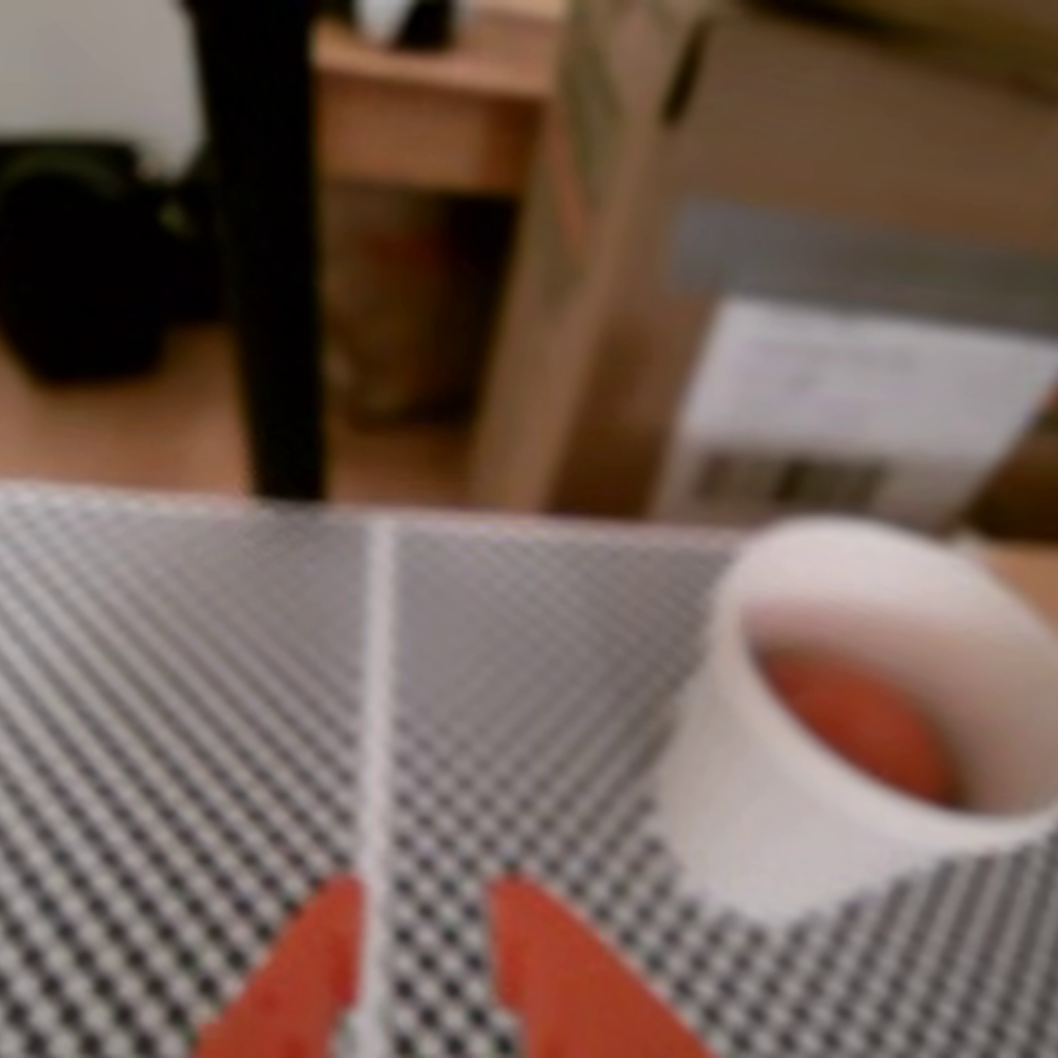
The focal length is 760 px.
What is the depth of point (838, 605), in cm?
22.5
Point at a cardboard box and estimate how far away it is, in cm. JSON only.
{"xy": [856, 265], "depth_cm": 41.1}
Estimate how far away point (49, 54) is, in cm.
123.2
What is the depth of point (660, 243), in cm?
39.7
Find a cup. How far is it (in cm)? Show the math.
Location: (768, 807)
Edges: (795, 521), (907, 869)
Apparent span = √((907 − 795)² + (869 − 521)²) = 366 px
Actual span ≈ 9.2 cm
Distance = focal length × actual span ÷ apparent span = 760 × 9.2 ÷ 366 = 19.1 cm
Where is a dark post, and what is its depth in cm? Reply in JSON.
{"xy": [256, 245], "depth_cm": 25.2}
